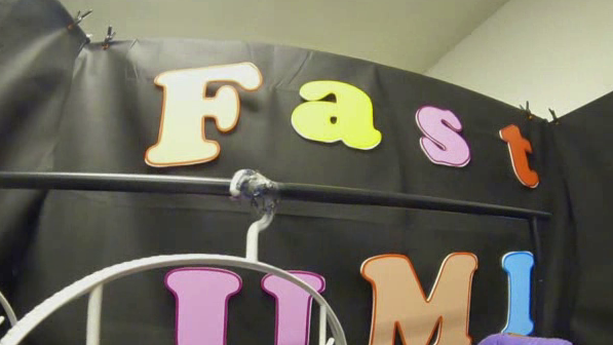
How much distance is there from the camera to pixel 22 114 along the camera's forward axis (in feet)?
1.56

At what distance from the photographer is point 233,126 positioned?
72.7 cm

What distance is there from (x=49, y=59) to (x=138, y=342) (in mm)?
759

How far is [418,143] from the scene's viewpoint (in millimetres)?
837

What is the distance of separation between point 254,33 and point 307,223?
164.8cm

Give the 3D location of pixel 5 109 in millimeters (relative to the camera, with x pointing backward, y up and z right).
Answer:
(-420, 176, -551)

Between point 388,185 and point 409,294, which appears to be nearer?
point 409,294

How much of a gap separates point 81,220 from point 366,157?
2.129 feet

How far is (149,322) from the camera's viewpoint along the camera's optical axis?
19.82 inches

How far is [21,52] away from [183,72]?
0.42 m

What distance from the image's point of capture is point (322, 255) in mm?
618

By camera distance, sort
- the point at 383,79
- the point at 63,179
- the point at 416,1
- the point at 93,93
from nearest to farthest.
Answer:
the point at 63,179
the point at 93,93
the point at 383,79
the point at 416,1

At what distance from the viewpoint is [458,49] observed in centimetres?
179.1

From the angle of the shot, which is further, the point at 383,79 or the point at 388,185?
the point at 383,79

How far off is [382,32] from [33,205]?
197.5 cm

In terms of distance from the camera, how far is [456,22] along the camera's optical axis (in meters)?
1.64

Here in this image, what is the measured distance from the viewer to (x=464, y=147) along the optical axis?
888mm

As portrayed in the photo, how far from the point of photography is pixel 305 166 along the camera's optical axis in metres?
0.72

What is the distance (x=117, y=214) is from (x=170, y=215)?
0.12m

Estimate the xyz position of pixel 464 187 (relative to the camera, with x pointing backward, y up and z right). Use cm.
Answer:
(-81.3, -2.8, 42.6)

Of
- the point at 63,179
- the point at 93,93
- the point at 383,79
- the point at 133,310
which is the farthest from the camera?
the point at 383,79

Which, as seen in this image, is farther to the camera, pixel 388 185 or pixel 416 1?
pixel 416 1

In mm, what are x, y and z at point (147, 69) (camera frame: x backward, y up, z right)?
(-788, 341, -414)
